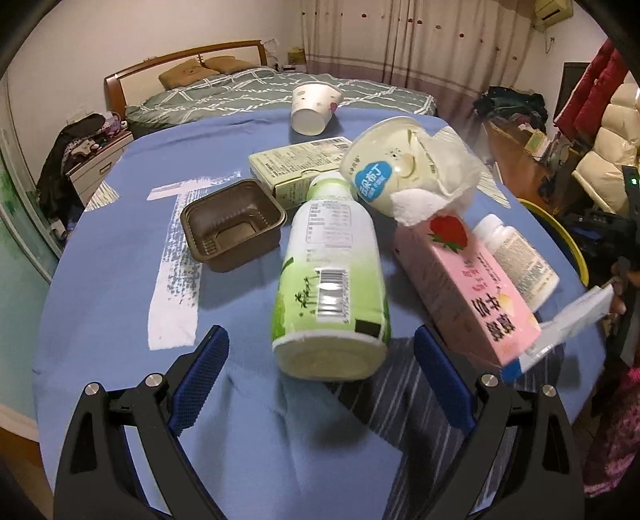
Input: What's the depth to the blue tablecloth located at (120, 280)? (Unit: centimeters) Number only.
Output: 16.1
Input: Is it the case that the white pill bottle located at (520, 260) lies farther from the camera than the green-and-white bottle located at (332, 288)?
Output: Yep
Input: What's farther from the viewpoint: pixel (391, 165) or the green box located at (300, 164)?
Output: green box located at (300, 164)
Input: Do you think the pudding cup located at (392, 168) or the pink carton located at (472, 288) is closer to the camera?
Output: pink carton
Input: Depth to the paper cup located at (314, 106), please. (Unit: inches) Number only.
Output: 11.8
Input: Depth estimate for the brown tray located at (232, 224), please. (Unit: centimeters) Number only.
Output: 20.2
